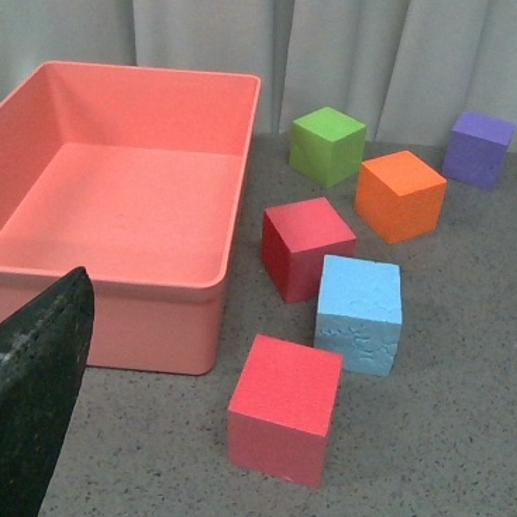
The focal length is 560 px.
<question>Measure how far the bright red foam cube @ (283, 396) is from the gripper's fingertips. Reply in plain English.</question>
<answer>Distance from the fingertips to the bright red foam cube @ (283, 396): 0.257 m.</answer>
